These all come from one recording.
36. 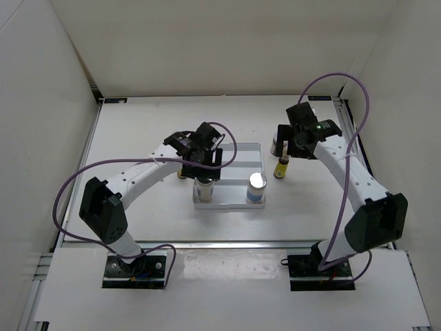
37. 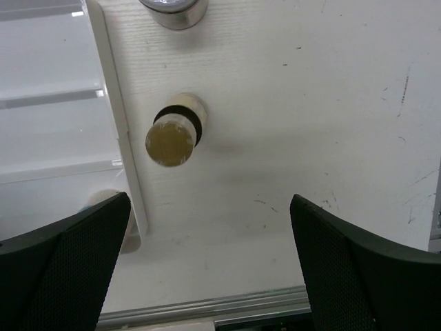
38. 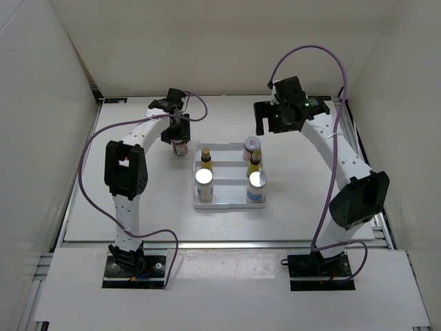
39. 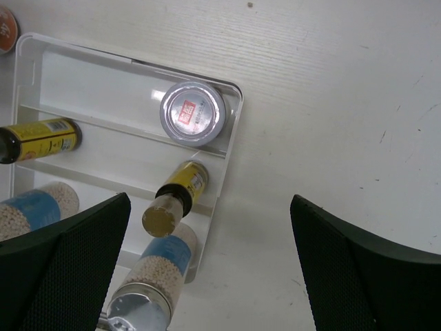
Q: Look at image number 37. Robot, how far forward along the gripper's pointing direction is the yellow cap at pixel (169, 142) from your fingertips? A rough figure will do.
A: 1 in
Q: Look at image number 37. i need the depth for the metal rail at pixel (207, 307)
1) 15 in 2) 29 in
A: 1
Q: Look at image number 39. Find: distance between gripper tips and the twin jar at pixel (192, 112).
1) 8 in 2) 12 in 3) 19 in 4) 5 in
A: 4
